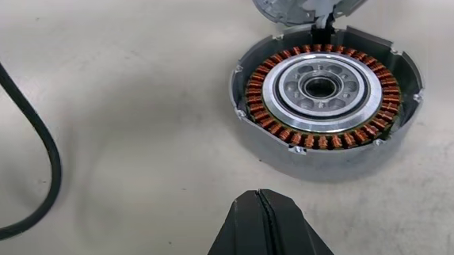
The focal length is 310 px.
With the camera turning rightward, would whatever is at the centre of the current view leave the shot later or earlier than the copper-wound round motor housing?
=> earlier
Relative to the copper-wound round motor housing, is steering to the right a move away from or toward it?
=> toward
